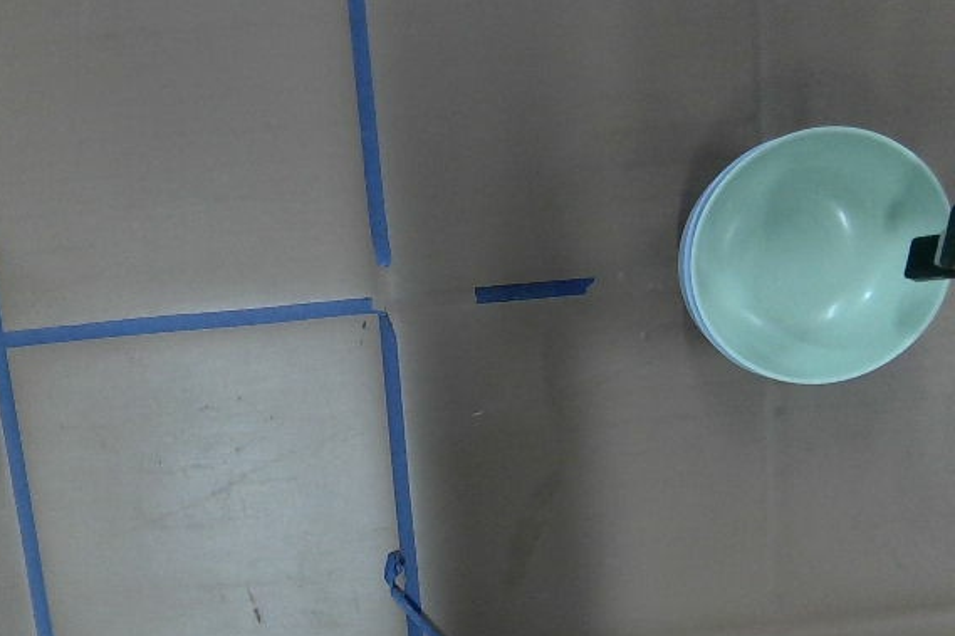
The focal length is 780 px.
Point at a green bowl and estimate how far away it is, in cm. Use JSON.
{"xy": [796, 237], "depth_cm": 47.1}
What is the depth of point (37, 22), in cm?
45.1
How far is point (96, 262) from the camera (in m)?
0.47
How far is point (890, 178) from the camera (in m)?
0.42
